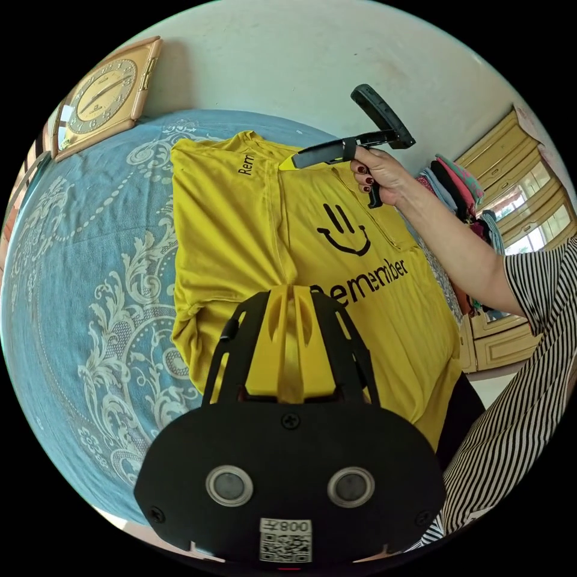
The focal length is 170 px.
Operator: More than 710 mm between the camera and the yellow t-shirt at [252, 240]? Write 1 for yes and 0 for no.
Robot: 0
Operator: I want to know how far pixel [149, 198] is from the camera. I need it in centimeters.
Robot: Roughly 24.6 cm.
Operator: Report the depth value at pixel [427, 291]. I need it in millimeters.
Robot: Looks like 498 mm.
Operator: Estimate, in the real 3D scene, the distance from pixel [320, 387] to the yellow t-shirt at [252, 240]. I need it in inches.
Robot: Straight line: 11.0 in.
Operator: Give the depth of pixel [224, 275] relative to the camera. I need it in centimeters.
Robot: Approximately 25.5 cm.
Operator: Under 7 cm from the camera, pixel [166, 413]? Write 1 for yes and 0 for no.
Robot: 0
